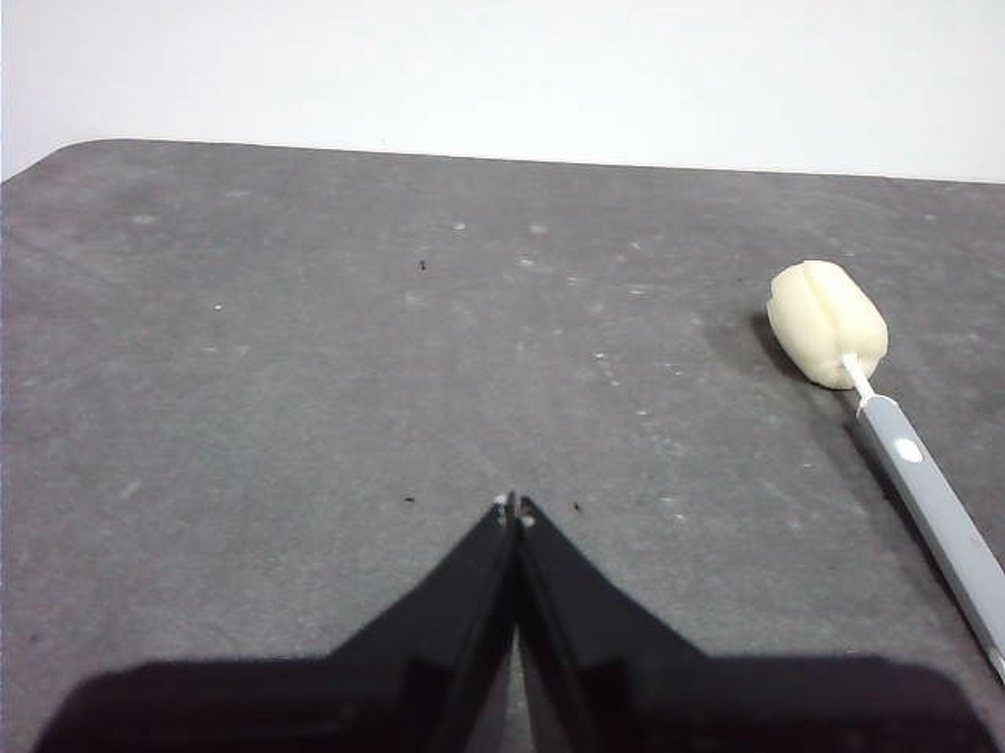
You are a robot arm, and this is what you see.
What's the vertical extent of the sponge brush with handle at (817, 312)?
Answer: about 0.052 m
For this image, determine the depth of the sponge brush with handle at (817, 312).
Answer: about 0.403 m
